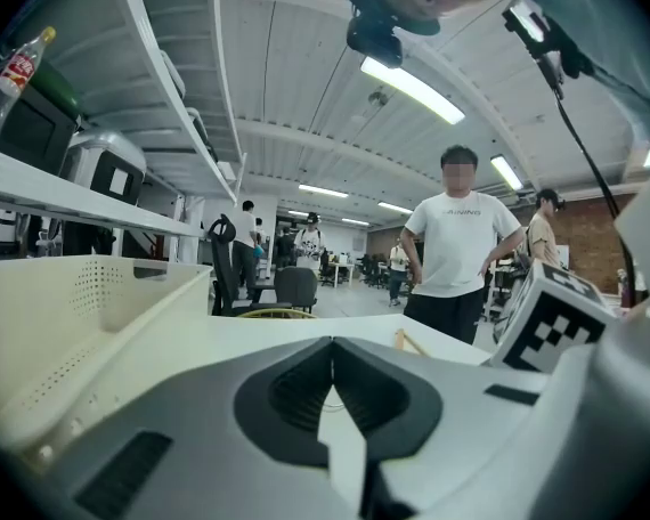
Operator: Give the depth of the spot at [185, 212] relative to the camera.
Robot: about 1.47 m
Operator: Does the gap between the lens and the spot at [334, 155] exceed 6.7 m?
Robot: no
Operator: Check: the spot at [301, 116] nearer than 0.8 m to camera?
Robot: no
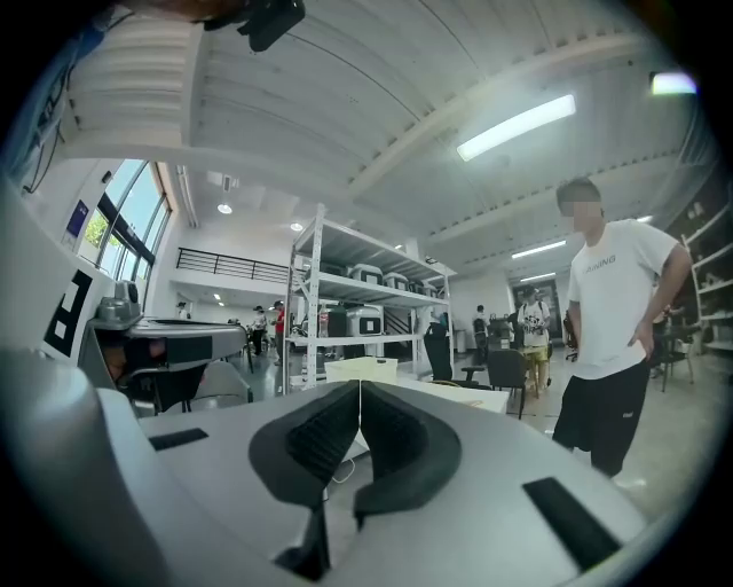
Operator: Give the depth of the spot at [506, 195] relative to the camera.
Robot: about 1.85 m
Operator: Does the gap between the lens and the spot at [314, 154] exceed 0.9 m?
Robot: yes
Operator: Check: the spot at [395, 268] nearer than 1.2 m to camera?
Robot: no
